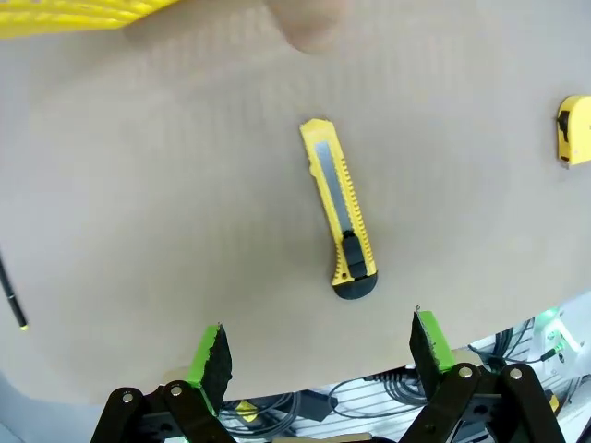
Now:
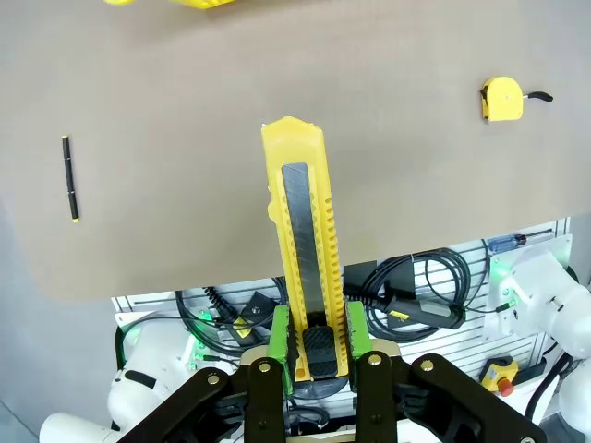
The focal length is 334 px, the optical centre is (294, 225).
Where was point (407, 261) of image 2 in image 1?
hidden
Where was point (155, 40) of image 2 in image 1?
[58, 87]
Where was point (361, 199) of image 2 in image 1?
[393, 296]
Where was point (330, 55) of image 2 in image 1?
[331, 79]
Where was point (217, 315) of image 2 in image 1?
hidden
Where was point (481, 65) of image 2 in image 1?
[555, 77]
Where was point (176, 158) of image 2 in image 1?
[117, 259]
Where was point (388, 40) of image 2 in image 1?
[424, 44]
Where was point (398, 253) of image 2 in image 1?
hidden
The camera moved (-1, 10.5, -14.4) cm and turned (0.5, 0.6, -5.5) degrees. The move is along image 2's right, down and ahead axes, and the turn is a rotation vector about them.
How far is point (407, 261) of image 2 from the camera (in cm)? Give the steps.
Same point in image 1: hidden, so can't triangulate
Estimated depth ≈ 59.1 cm
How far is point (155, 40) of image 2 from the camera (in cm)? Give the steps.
Same point in image 1: (58, 87)
Lens distortion: too large to triangulate
Estimated depth ≈ 35.4 cm
